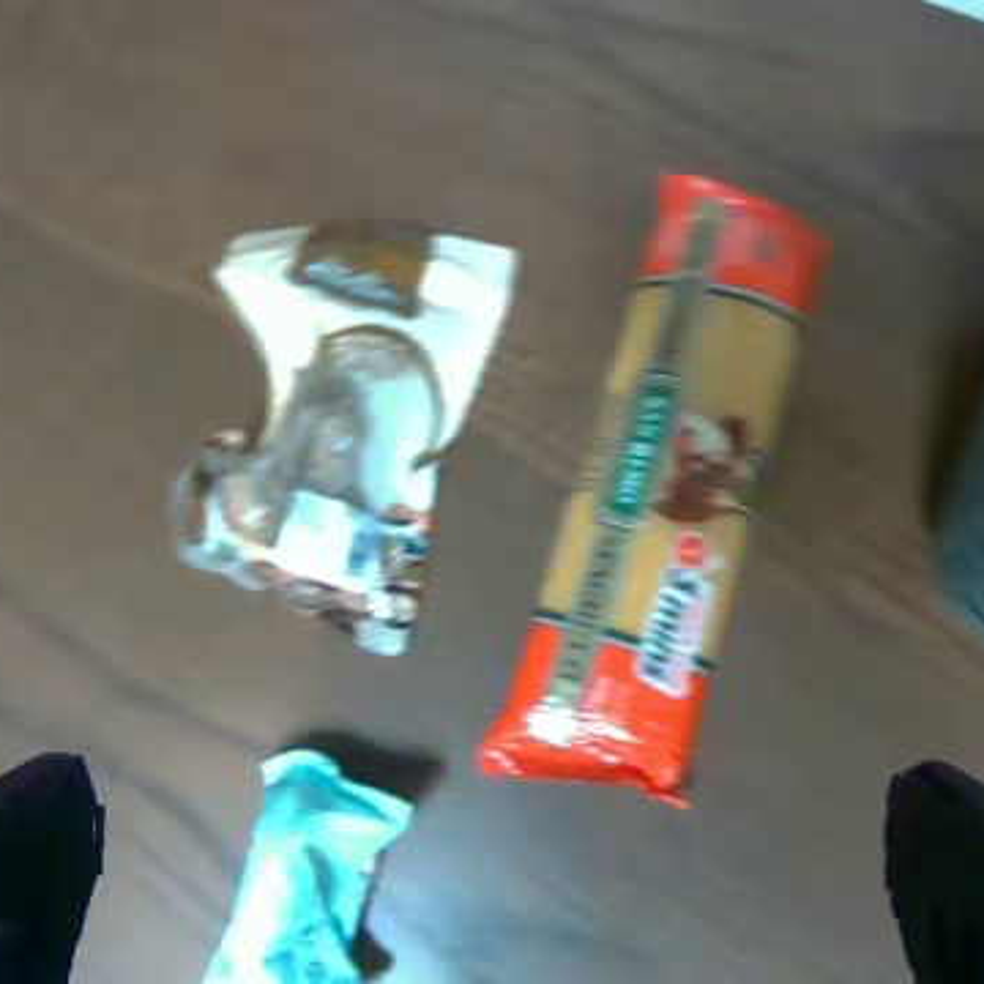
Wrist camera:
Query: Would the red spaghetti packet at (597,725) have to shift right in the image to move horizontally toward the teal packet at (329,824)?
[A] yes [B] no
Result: [B] no
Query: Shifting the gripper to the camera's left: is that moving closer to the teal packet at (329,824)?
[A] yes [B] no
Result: [A] yes
